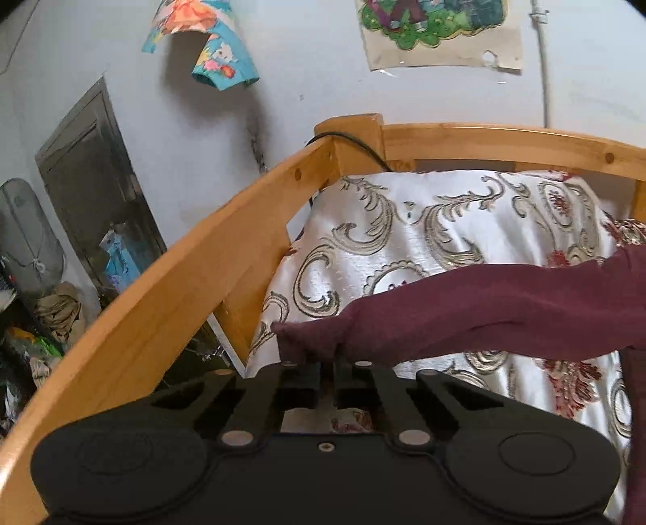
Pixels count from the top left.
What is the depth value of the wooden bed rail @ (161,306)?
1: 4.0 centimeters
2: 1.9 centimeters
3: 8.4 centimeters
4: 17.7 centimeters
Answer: 4
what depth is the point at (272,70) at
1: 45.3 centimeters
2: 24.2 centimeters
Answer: 1
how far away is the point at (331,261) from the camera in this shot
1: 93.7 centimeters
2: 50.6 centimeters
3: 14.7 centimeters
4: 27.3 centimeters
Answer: 4
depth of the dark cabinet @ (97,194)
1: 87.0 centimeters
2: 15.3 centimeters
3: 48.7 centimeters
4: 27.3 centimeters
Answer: 1
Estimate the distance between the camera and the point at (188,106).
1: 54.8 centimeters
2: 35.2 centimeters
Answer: 1
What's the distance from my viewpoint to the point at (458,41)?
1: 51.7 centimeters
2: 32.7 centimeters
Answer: 2
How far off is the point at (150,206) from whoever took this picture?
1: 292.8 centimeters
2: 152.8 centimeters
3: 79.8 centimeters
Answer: 3
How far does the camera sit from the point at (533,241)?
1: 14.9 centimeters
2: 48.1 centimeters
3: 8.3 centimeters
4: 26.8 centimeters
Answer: 4
